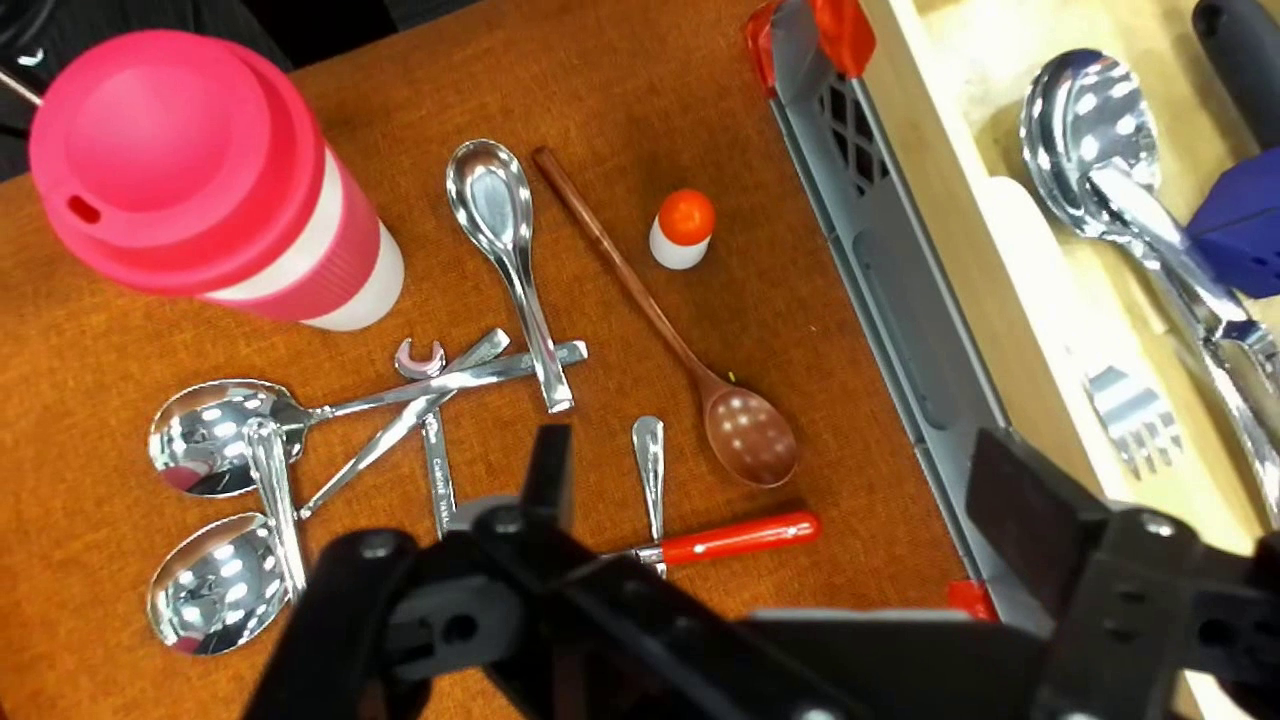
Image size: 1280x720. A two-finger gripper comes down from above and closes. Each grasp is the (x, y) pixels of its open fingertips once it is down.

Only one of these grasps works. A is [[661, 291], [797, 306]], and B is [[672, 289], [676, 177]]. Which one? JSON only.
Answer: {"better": "B", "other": "misses"}

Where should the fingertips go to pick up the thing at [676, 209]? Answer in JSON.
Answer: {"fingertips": [[636, 221], [725, 247]]}

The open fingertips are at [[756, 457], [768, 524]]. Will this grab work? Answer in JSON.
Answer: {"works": false, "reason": "finger_hits_object"}

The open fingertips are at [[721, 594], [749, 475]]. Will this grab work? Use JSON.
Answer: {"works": false, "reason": "blocked"}

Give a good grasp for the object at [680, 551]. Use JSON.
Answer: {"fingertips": [[728, 500], [741, 570]]}

